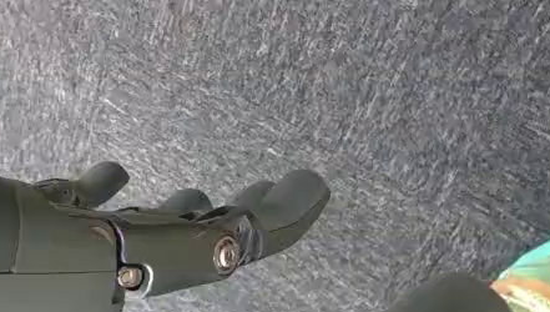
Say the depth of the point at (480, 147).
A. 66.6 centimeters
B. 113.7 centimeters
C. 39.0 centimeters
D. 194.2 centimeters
A
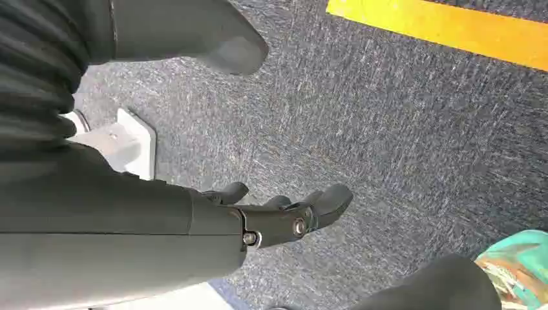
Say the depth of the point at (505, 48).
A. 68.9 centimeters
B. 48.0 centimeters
B
